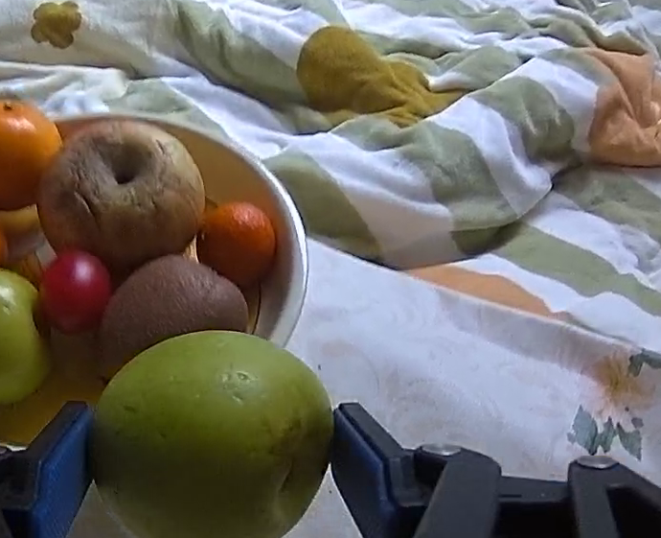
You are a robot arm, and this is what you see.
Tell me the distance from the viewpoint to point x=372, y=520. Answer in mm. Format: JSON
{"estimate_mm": 103}

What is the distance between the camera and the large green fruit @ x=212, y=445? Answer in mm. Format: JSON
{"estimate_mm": 117}

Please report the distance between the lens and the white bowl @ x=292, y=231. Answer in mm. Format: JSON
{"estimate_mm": 296}

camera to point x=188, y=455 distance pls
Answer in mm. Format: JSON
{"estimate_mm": 116}

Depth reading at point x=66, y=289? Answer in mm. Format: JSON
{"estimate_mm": 249}

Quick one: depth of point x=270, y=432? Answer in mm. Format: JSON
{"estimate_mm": 120}

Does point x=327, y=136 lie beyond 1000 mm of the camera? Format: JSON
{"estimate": false}

